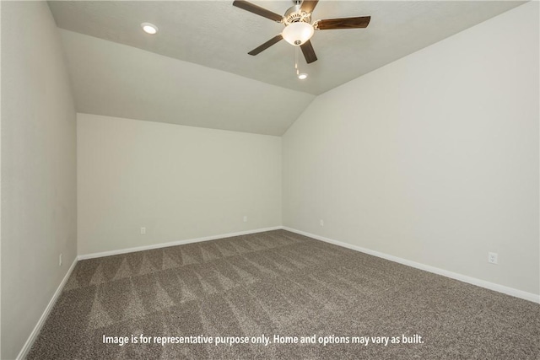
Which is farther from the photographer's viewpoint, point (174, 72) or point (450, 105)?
point (174, 72)

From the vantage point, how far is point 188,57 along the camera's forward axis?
3.06 m

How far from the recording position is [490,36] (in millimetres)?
2400

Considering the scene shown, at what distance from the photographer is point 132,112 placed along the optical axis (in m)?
3.75

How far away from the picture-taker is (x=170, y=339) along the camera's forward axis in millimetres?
1696

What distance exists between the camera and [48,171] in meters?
2.10

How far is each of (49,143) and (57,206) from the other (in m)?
0.70

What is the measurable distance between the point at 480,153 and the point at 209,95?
387 cm

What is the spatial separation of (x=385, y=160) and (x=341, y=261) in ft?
5.49

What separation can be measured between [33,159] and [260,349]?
228 cm

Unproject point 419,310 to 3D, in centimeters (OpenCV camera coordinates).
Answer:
(139, 121, 204)

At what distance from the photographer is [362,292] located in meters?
2.39

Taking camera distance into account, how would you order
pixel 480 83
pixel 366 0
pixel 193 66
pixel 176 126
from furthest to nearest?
pixel 176 126, pixel 193 66, pixel 480 83, pixel 366 0

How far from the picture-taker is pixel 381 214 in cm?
342

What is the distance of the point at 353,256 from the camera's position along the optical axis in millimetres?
3467

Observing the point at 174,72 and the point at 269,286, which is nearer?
the point at 269,286

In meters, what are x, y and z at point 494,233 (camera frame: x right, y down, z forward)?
(2.43, 0.58, 2.39)

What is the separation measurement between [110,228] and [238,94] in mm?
3151

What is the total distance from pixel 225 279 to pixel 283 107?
135 inches

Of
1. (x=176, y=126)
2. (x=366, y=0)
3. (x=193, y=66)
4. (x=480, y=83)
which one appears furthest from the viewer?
(x=176, y=126)

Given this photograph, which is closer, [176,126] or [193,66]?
[193,66]

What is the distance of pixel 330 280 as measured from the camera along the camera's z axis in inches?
106

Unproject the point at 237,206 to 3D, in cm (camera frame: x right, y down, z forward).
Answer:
(-73, 61, 495)
